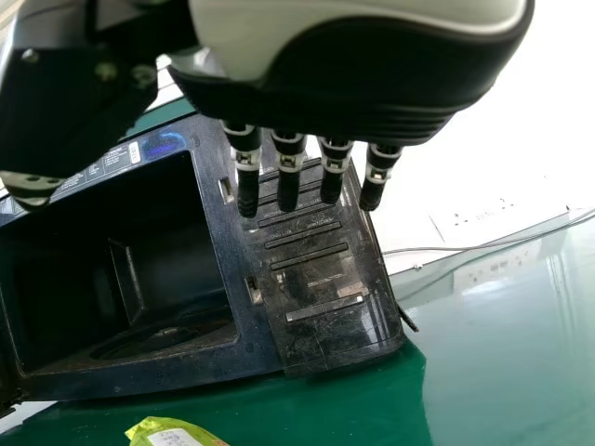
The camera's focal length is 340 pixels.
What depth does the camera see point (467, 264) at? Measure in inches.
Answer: ~21 inches
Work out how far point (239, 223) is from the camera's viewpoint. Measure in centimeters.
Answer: ~29 centimeters
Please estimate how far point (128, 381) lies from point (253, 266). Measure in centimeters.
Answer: ~18 centimeters
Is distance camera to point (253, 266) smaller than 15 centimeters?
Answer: no
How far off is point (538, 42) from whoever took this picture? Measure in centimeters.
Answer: ~64 centimeters
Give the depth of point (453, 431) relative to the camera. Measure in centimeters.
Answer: ~14 centimeters
